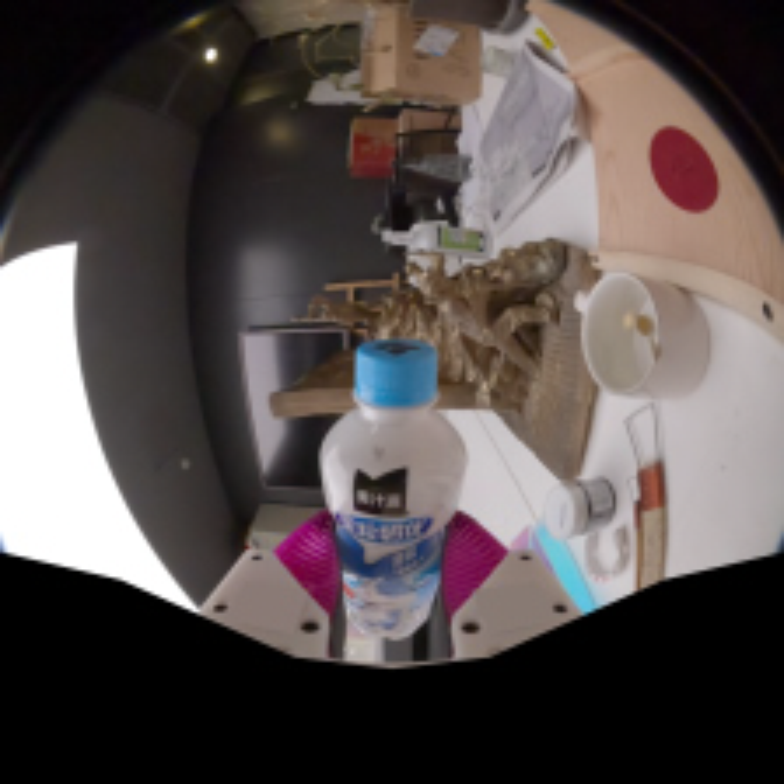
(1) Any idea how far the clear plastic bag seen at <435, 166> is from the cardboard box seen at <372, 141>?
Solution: 132.6 cm.
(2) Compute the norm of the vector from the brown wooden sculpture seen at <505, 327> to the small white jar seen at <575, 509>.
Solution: 20.7 cm.
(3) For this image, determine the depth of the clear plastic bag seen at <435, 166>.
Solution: 62.6 cm.
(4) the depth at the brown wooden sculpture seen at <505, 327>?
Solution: 32.2 cm.
